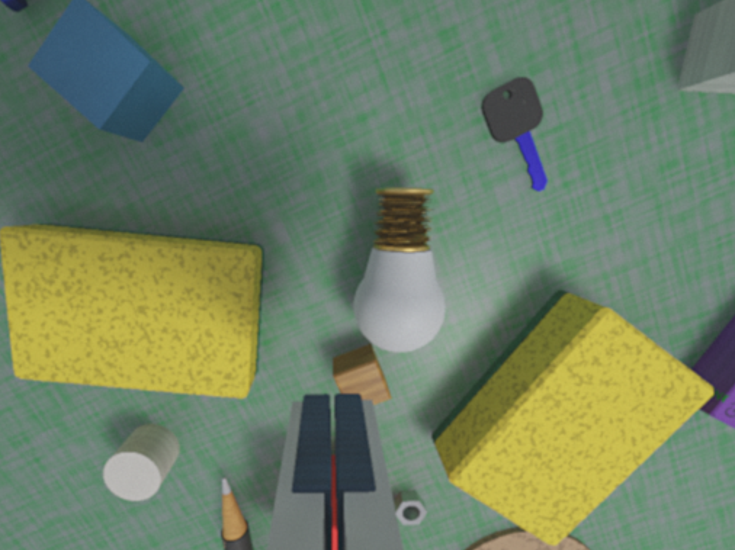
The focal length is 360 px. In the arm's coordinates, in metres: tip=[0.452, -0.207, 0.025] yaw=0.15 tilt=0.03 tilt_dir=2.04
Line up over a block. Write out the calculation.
Block: pixel (360, 375)
Going straight down, the gripper lands at: (332, 335)
Error right in the picture ≈ 0.013 m
Error up in the picture ≈ -0.012 m
Picture right, in the arm's axes = (cos(yaw), sin(yaw)) = (cos(0.15), sin(0.15)) = (0.989, 0.149)
Picture up, in the arm's axes = (-sin(yaw), cos(yaw)) = (-0.149, 0.989)
Move = error right · picture right + error up · picture up = 0.013 · (0.989, 0.149) + (-0.012) · (-0.149, 0.989) = (0.015, -0.010) m
Target = tip + move = (0.452, -0.207) + (0.015, -0.010) = (0.467, -0.217) m
Length of the move = √(0.015² + (-0.010)²) = 0.018 m
Lined up to begin with (within 0.02 m)? 0.018 < 0.02, so yes
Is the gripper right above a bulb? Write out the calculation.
Bulb: pixel (400, 276)
Going straight down, the gripper lands at: (332, 335)
Error right in the picture ≈ 0.029 m
Error up in the picture ≈ 0.039 m
Picture right, in the arm's axes = (cos(yaw), sin(yaw)) = (cos(0.15), sin(0.15)) = (0.989, 0.149)
Picture up, in the arm's axes = (-sin(yaw), cos(yaw)) = (-0.149, 0.989)
Move = error right · picture right + error up · picture up = 0.029 · (0.989, 0.149) + 0.039 · (-0.149, 0.989) = (0.023, 0.043) m
Target = tip + move = (0.452, -0.207) + (0.023, 0.043) = (0.475, -0.164) m
Length of the move = √(0.023² + 0.043²) = 0.049 m
Lined up (within 0.02 m)? 0.049 ≥ 0.02, so no
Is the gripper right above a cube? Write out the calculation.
Cube: pixel (105, 73)
Going straight down, the gripper lands at: (332, 335)
Error right in the picture ≈ -0.083 m
Error up in the picture ≈ 0.119 m
Picture right, in the arm's axes = (cos(yaw), sin(yaw)) = (cos(0.15), sin(0.15)) = (0.989, 0.149)
Picture up, in the arm's axes = (-sin(yaw), cos(yaw)) = (-0.149, 0.989)
Move = error right · picture right + error up · picture up = -0.083 · (0.989, 0.149) + 0.119 · (-0.149, 0.989) = (-0.100, 0.105) m
Target = tip + move = (0.452, -0.207) + (-0.100, 0.105) = (0.352, -0.102) m
Length of the move = √((-0.100)² + 0.105²) = 0.145 m
Lined up (within 0.02 m)? 0.145 ≥ 0.02, so no
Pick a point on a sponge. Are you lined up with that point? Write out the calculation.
Sponge: pixel (132, 308)
Going straight down, the gripper lands at: (332, 335)
Error right in the picture ≈ -0.089 m
Error up in the picture ≈ 0.025 m
Picture right, in the arm's axes = (cos(yaw), sin(yaw)) = (cos(0.15), sin(0.15)) = (0.989, 0.149)
Picture up, in the arm's axes = (-sin(yaw), cos(yaw)) = (-0.149, 0.989)
Move = error right · picture right + error up · picture up = -0.089 · (0.989, 0.149) + 0.025 · (-0.149, 0.989) = (-0.092, 0.011) m
Target = tip + move = (0.452, -0.207) + (-0.092, 0.011) = (0.360, -0.196) m
Length of the move = √((-0.092)² + 0.011²) = 0.093 m
Lined up (within 0.02 m)? 0.093 ≥ 0.02, so no
